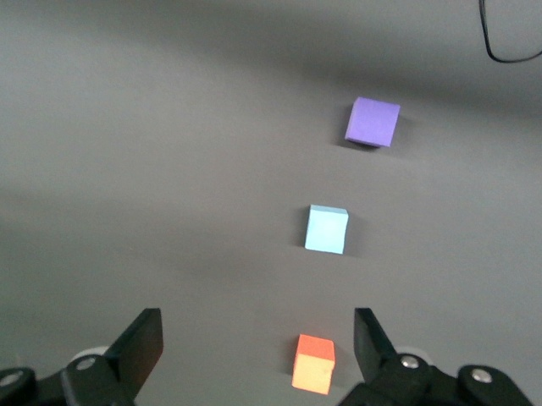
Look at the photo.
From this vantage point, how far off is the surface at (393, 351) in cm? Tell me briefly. The surface at (393, 351) sits about 11 centimeters away.
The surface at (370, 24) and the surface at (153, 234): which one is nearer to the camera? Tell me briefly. The surface at (370, 24).
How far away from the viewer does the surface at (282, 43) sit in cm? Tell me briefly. 53 centimeters or so.
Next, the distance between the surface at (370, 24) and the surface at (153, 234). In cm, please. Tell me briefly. About 51 centimeters apart.
